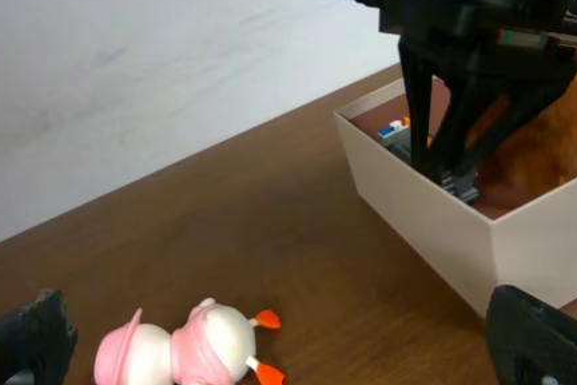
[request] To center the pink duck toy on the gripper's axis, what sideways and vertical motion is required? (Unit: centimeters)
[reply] 5.2 to the left / 15.8 down
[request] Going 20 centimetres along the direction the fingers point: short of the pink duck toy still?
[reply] no
